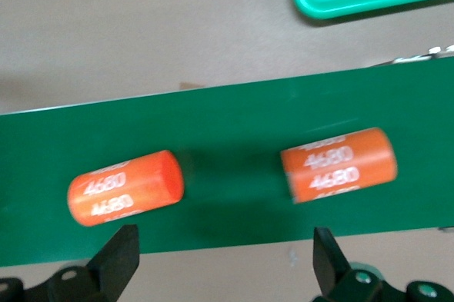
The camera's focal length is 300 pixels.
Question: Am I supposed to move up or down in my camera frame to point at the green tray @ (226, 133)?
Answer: up

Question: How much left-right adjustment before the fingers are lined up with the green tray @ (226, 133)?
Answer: 7 millimetres to the left

